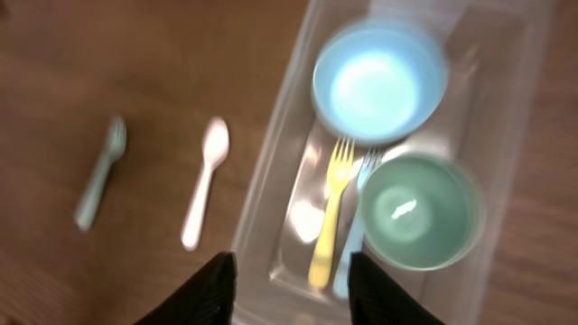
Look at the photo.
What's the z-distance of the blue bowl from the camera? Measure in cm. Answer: 32.5 cm
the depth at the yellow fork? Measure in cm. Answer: 33.3 cm
